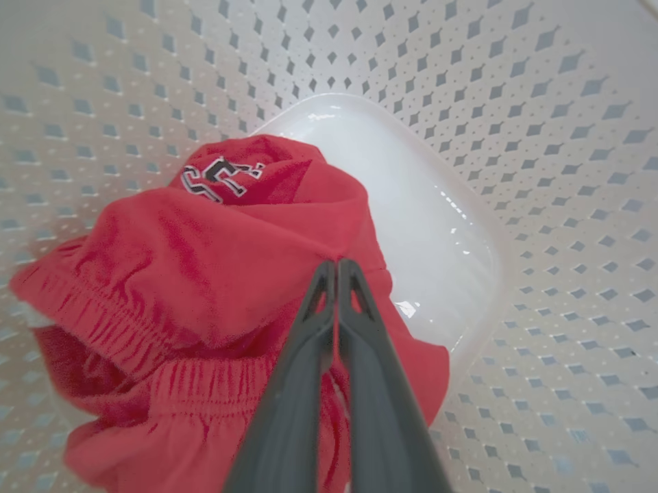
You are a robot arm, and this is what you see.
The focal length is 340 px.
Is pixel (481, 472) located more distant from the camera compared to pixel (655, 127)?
Yes.
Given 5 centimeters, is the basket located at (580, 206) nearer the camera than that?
No.
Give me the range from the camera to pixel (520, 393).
14.5 centimeters.
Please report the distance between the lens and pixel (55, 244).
14.3 centimeters.
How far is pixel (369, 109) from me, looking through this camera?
18.2 centimeters.
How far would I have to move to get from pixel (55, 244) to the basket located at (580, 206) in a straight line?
22.3 centimeters.
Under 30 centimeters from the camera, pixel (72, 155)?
Yes.
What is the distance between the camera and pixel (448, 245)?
19.5 centimeters.
